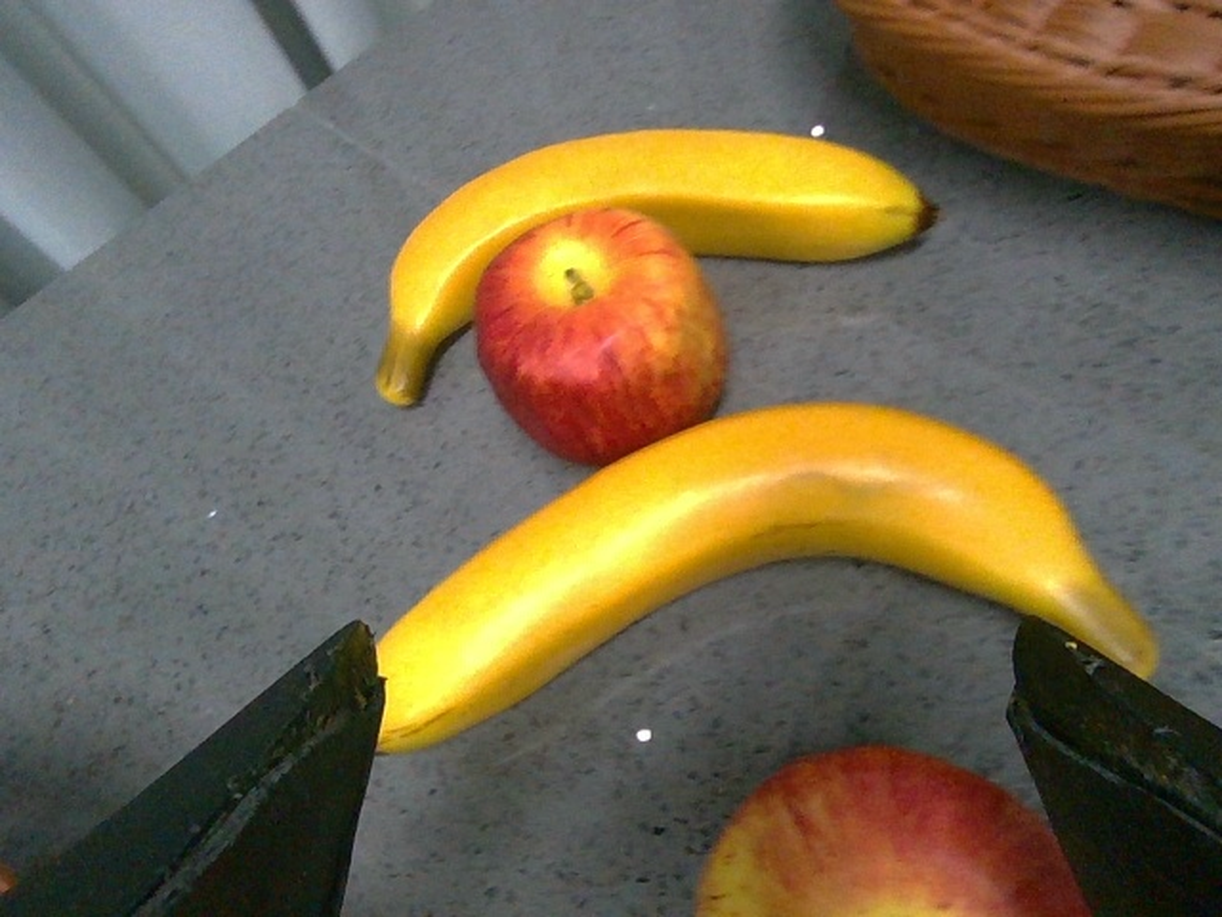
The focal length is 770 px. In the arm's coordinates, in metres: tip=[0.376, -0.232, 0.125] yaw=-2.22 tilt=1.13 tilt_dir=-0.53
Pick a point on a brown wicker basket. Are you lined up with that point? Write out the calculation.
Brown wicker basket: at (1093, 90)
Spot straight below the gripper: (747, 793)
Error right in the image ≈ 0.111 m
Error up in the image ≈ 0.157 m
Image right, in the arm's axes = (cos(yaw), sin(yaw)) = (cos(-2.22), sin(-2.22)) = (-0.605, -0.797)
Image up, in the arm's axes = (-sin(yaw), cos(yaw)) = (0.797, -0.605)
Move = error right · image right + error up · image up = 0.111 · (-0.605, -0.797) + 0.157 · (0.797, -0.605) = (0.058, -0.183) m
Target = tip + move = (0.376, -0.232) + (0.058, -0.183) = (0.434, -0.415) m
Distance to move = √(0.058² + (-0.183)²) = 0.192 m
Lined up (within 0.02 m)? 0.192 ≥ 0.02, so no
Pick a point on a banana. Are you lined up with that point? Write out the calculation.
Banana: at (871, 482)
Spot straight below the gripper: (747, 793)
Error right in the image ≈ 0.038 m
Error up in the image ≈ 0.061 m
Image right, in the arm's axes = (cos(yaw), sin(yaw)) = (cos(-2.22), sin(-2.22)) = (-0.605, -0.797)
Image up, in the arm's axes = (-sin(yaw), cos(yaw)) = (0.797, -0.605)
Move = error right · image right + error up · image up = 0.038 · (-0.605, -0.797) + 0.061 · (0.797, -0.605) = (0.026, -0.067) m
Target = tip + move = (0.376, -0.232) + (0.026, -0.067) = (0.402, -0.299) m
Distance to move = √(0.026² + (-0.067)²) = 0.072 m
Lined up (within 0.02 m)? 0.072 ≥ 0.02, so no
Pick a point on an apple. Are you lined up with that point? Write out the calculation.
Apple: at (600, 333)
Spot straight below the gripper: (747, 793)
Error right in the image ≈ -0.022 m
Error up in the image ≈ 0.097 m
Image right, in the arm's axes = (cos(yaw), sin(yaw)) = (cos(-2.22), sin(-2.22)) = (-0.605, -0.797)
Image up, in the arm's axes = (-sin(yaw), cos(yaw)) = (0.797, -0.605)
Move = error right · image right + error up · image up = -0.022 · (-0.605, -0.797) + 0.097 · (0.797, -0.605) = (0.091, -0.041) m
Target = tip + move = (0.376, -0.232) + (0.091, -0.041) = (0.467, -0.273) m
Distance to move = √(0.091² + (-0.041)²) = 0.100 m
Lined up (within 0.02 m)? 0.100 ≥ 0.02, so no
